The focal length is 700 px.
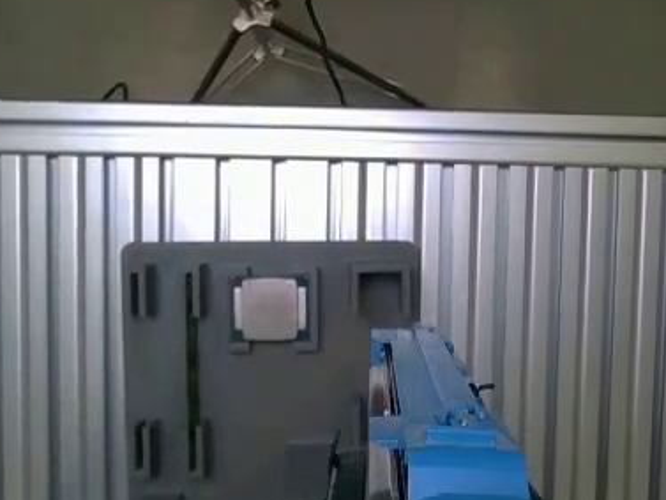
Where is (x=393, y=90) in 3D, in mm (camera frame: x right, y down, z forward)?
(108, -283, 1251)

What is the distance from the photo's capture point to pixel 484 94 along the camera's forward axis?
4.233 feet

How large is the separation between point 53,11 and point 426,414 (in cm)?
136.4

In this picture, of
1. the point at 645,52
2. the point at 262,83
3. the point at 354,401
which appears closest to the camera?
the point at 354,401

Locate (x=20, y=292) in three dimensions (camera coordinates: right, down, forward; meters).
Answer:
(-0.218, 0.030, 0.498)

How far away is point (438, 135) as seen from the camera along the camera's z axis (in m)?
0.496

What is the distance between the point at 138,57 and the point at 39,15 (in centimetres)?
19.6

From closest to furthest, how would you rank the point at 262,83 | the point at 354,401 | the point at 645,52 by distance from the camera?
the point at 354,401 < the point at 262,83 < the point at 645,52

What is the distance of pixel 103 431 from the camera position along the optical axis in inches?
19.59

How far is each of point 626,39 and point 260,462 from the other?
1.136 m

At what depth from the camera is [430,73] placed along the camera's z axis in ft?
4.236

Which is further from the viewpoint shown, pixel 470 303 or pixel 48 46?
pixel 48 46

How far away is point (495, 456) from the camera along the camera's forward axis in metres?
0.113

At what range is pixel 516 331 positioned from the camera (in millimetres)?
496

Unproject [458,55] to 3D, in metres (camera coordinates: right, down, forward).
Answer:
(0.232, -0.359, 1.291)

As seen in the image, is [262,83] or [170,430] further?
[262,83]

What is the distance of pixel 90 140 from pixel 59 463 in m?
0.228

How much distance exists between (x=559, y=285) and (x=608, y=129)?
116mm

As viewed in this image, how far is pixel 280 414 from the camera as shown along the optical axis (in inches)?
19.30

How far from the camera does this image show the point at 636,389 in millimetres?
496

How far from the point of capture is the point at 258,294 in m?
0.476

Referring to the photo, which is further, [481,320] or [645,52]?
[645,52]

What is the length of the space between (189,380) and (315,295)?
4.12 inches
